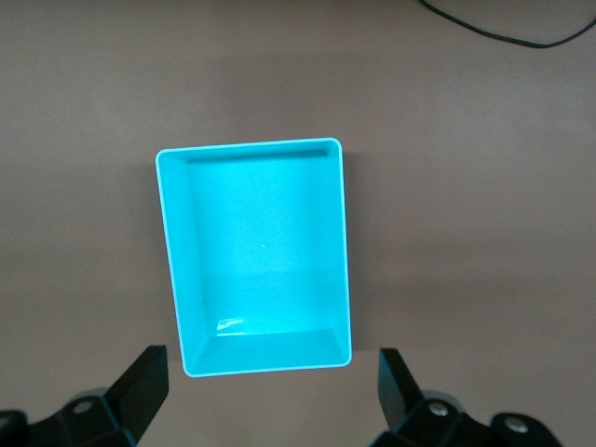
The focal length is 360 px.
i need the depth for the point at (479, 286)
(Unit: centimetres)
60.0

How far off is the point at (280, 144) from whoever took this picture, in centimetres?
47.0

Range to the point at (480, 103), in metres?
0.553

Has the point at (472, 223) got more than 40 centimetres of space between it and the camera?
yes

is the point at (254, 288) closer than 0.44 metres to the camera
no

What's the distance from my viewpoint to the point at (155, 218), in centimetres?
57.3

